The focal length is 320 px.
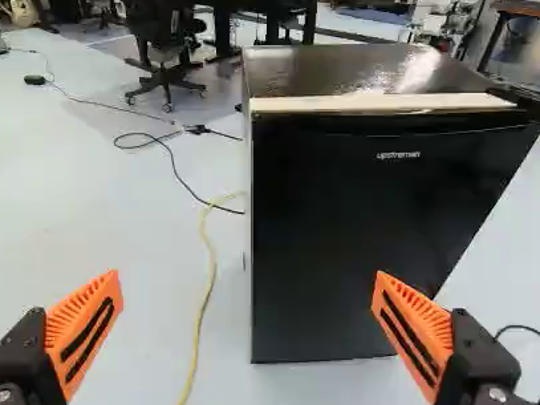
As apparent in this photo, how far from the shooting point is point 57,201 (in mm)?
1508

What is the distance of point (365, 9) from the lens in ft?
20.10

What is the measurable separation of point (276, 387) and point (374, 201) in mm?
644

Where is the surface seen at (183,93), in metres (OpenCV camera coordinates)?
(-0.731, -0.916, 2.653)

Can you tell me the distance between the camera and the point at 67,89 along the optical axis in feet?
8.77

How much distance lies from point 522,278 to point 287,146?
1.30m

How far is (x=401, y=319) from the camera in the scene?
0.15 metres

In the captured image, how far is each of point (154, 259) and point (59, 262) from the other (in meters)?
0.39

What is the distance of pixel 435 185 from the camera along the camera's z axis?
57.3cm

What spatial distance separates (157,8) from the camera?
6.163ft

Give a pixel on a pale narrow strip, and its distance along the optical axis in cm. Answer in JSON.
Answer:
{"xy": [381, 104], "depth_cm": 52.0}

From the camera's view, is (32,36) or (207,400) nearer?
(207,400)

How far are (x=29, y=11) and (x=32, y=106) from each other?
11.976 feet

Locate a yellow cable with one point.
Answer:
(197, 345)

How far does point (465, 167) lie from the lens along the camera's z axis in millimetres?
556

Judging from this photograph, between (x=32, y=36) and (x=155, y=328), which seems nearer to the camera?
(x=155, y=328)

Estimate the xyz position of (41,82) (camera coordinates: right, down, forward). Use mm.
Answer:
(-2085, -1092, 2769)

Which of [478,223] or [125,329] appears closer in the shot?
[478,223]

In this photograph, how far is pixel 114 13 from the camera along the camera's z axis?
187.96 inches
